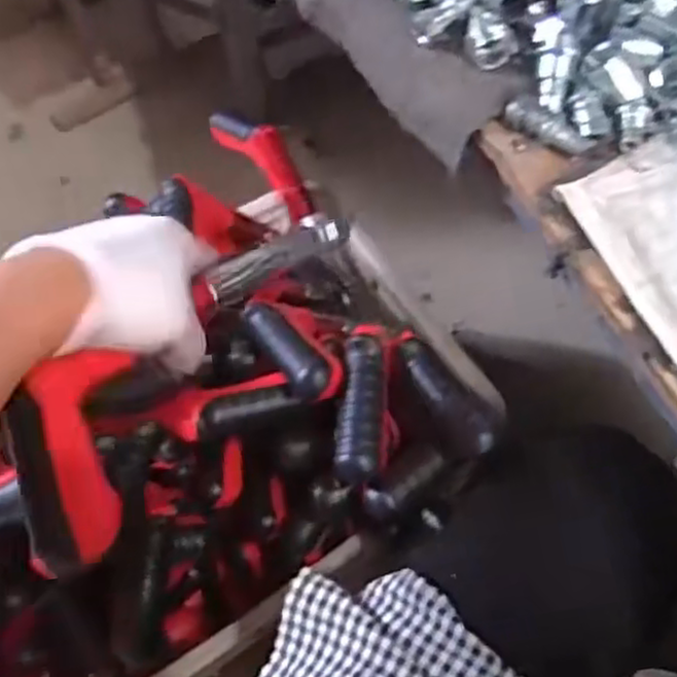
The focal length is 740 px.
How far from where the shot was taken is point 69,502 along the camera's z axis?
0.355 metres

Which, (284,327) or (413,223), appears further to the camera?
(413,223)

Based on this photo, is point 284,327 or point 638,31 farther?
point 284,327

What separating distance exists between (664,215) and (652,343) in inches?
3.68

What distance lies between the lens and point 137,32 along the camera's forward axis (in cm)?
121.8

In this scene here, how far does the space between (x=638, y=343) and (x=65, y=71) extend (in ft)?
3.640

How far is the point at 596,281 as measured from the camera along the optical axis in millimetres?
426

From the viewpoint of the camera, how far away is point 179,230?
0.421 m

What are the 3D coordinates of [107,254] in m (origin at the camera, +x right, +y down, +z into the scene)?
(-0.110, -0.040, 0.359)

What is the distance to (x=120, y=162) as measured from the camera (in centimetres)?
129.2

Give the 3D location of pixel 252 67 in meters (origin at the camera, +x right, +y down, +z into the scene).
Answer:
(-0.135, -0.430, 1.184)

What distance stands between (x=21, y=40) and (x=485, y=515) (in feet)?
3.573

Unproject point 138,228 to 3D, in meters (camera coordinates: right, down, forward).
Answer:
(-0.104, -0.057, 0.392)

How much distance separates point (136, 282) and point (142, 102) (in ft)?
3.294

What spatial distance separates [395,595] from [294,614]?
0.235 feet

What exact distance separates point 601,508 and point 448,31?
363 millimetres

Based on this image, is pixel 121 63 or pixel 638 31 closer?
pixel 638 31

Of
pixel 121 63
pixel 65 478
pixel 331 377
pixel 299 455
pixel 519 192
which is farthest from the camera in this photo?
pixel 121 63

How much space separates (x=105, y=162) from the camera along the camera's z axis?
1284 mm

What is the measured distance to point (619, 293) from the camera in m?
0.419

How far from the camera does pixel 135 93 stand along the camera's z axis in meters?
1.260

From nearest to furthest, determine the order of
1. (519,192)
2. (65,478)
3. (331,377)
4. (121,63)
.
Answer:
(65,478), (519,192), (331,377), (121,63)

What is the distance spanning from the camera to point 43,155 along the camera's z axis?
1243mm
